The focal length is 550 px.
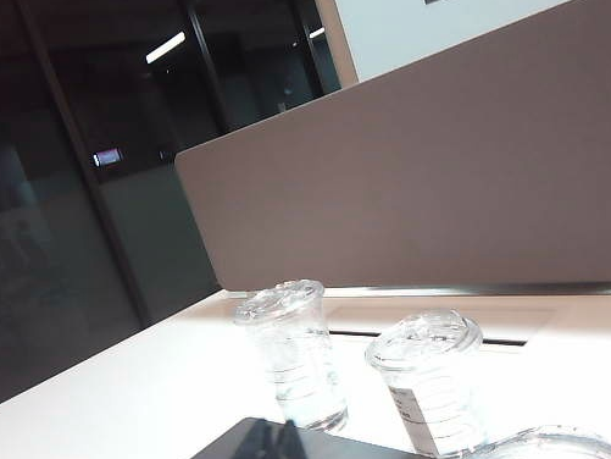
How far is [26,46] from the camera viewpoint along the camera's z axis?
9.743 ft

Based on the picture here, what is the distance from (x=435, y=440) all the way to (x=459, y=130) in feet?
1.303

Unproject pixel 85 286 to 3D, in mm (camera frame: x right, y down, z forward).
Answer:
(-1185, 307, 3069)

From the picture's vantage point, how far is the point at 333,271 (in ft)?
3.153

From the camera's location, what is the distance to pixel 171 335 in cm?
112.8

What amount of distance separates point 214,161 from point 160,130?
249.2 centimetres

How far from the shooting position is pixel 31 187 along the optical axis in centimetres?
293.7

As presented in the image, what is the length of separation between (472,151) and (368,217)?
21.3 centimetres

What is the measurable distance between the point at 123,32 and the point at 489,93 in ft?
10.190

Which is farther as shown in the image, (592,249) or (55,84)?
(55,84)

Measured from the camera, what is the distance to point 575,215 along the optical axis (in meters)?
0.632

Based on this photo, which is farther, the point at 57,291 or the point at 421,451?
the point at 57,291

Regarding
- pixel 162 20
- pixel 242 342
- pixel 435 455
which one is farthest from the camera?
pixel 162 20

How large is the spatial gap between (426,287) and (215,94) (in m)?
2.998

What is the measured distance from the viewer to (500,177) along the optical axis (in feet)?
2.214

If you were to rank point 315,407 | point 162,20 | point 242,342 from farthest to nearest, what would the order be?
1. point 162,20
2. point 242,342
3. point 315,407

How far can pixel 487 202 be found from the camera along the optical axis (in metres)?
0.700

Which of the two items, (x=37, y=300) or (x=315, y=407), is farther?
(x=37, y=300)

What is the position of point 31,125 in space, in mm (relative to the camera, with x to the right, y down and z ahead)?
(-1422, -542, 2960)

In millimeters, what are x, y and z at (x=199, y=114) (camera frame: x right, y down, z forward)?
(-676, -737, 3579)

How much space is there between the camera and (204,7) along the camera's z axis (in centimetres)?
362.6

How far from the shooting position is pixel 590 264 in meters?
0.643

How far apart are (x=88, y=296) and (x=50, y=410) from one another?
229.4 centimetres
